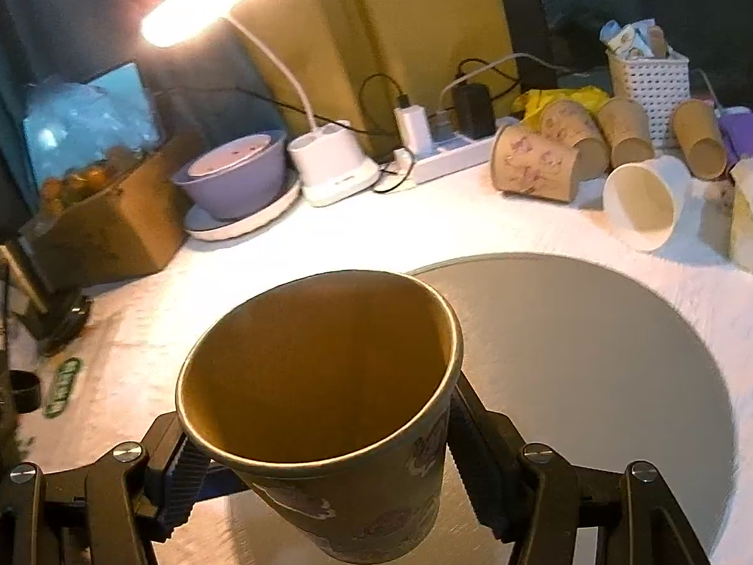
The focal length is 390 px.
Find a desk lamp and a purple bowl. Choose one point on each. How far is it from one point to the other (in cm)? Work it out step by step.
Desk lamp: at (331, 162), depth ≈ 50.2 cm
Purple bowl: at (247, 182), depth ≈ 46.3 cm
Difference across the image ≈ 10.9 cm
Depth difference = 50.2 - 46.3 = 3.9 cm
Total distance = √(difference across the image² + depth difference²) = √(10.9² + 3.9²) = 11.6 cm
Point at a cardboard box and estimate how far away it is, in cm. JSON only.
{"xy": [127, 231], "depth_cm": 44.0}
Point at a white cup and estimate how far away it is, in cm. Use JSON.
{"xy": [644, 194], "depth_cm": 22.8}
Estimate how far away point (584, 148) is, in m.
0.323
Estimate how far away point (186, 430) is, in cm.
7.9
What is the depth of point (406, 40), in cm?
42.2
